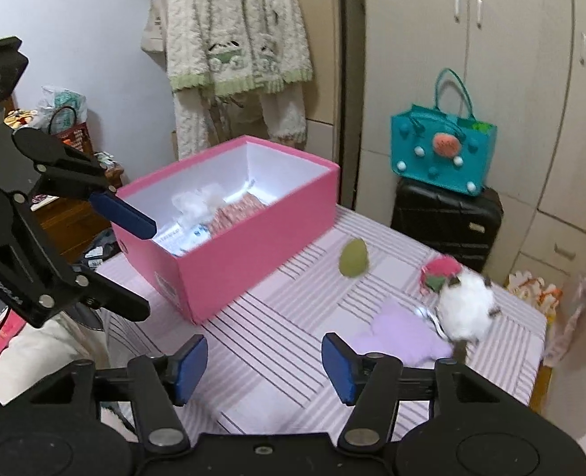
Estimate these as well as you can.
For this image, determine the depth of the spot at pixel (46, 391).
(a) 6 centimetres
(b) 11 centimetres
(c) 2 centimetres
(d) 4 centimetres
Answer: (a)
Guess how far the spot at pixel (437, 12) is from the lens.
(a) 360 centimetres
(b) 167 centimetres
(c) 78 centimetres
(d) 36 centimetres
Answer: (c)
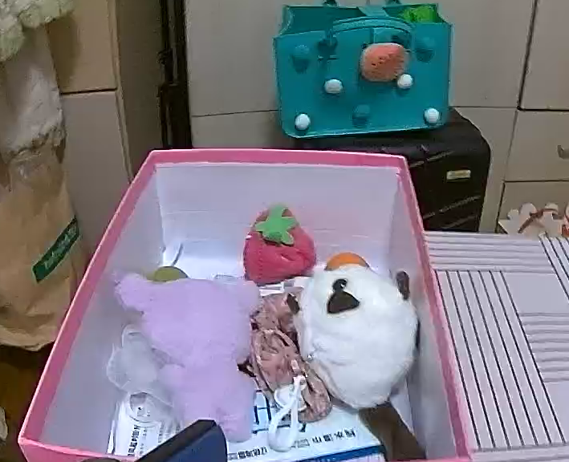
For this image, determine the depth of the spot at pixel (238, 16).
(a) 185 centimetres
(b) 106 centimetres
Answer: (b)
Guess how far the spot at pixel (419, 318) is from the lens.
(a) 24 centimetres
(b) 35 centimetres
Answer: (b)
